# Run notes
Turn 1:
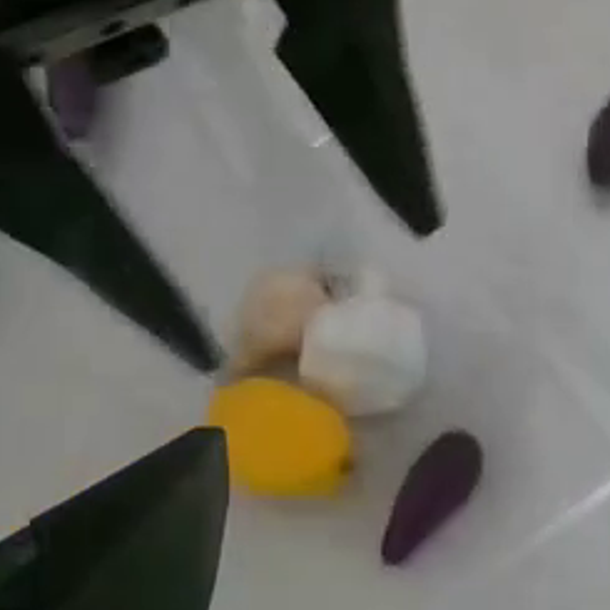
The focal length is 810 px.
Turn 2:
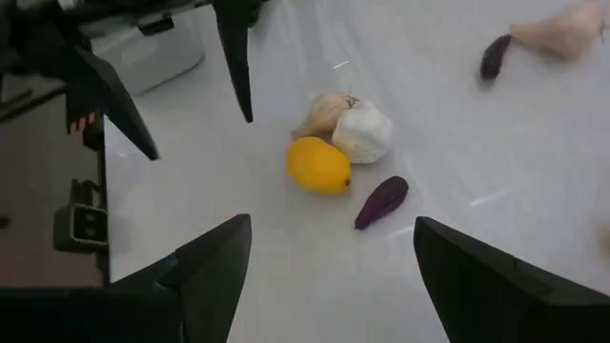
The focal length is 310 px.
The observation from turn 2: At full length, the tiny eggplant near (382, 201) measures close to 6.2 centimetres.
